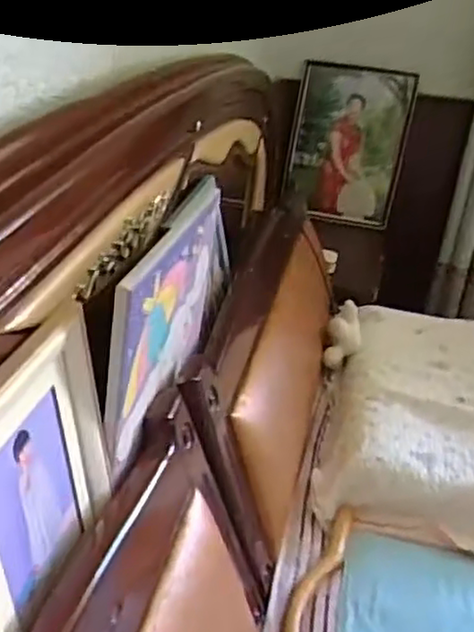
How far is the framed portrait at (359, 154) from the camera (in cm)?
183.2
